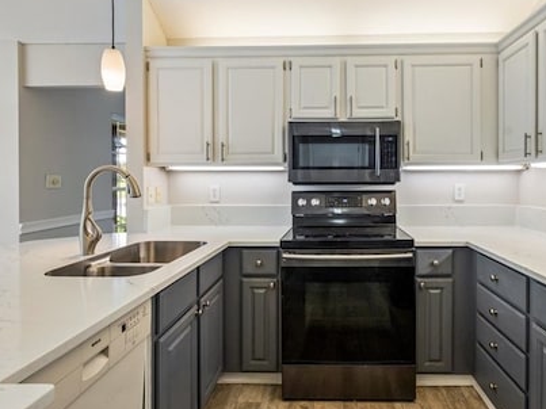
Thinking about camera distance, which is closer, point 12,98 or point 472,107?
point 472,107

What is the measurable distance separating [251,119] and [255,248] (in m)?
0.89

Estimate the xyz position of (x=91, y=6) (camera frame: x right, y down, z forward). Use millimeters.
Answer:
(-1275, -1425, 2925)

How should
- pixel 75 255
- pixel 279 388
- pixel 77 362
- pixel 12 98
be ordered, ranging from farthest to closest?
pixel 12 98, pixel 279 388, pixel 75 255, pixel 77 362

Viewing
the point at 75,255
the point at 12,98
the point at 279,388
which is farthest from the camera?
the point at 12,98

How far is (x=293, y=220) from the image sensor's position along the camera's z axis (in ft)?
9.21

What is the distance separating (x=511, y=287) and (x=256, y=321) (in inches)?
56.0

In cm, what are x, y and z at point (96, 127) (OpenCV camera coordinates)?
(-199, -90, 479)

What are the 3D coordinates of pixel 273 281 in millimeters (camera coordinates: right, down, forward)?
(14, 454, 2397)

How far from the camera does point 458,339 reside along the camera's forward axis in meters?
2.26

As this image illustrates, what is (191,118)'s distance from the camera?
2.75 meters

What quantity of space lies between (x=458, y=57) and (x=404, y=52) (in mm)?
368

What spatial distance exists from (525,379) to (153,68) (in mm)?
2780

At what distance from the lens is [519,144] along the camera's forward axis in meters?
2.14

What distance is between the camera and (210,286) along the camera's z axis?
218 centimetres

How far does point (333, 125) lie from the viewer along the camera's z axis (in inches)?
99.3

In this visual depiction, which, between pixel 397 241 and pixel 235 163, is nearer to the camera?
pixel 397 241

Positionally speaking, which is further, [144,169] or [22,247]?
[144,169]

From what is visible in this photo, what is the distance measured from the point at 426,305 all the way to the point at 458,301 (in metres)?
0.19

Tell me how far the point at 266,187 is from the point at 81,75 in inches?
68.9

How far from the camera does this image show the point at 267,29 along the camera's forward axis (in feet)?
9.51

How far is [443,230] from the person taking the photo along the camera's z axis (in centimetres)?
258

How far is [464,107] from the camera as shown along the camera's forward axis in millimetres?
2470
